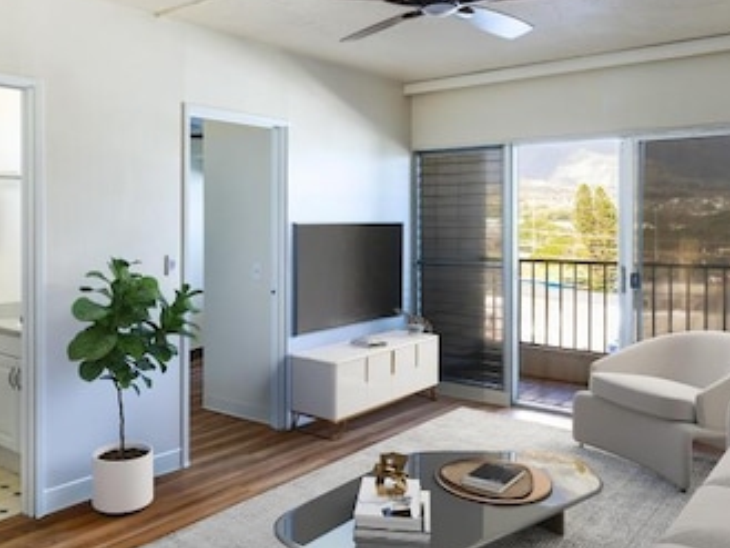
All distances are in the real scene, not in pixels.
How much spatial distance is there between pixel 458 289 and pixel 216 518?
3.17 metres

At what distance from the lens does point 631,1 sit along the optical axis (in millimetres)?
3797

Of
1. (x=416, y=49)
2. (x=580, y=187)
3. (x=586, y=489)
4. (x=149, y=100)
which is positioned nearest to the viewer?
(x=586, y=489)

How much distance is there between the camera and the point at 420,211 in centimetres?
620

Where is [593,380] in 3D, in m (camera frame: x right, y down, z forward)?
(1.39, 0.64, 4.44)

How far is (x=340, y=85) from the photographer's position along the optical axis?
5.28 meters

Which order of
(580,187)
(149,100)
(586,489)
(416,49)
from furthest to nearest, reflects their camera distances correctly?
(580,187) > (416,49) > (149,100) > (586,489)

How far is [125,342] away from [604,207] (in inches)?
166

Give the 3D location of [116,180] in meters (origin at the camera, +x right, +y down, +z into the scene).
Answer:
(-1.35, -0.51, 3.69)

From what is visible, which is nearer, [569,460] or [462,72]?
[569,460]

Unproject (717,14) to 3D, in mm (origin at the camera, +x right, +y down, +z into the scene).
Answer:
(2022, -1502, 4074)

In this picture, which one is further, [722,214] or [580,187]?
[580,187]

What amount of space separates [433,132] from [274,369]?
8.26 ft

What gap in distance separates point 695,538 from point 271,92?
11.6 feet

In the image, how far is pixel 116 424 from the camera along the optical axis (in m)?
3.80

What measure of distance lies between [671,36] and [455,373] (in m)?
3.06

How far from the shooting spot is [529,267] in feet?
21.7

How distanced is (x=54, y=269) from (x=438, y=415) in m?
3.05

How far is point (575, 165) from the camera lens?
5809 millimetres

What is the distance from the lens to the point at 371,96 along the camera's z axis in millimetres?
5628

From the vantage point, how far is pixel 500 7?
3855 mm

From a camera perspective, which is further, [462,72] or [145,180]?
[462,72]

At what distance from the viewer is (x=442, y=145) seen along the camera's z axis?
598 cm
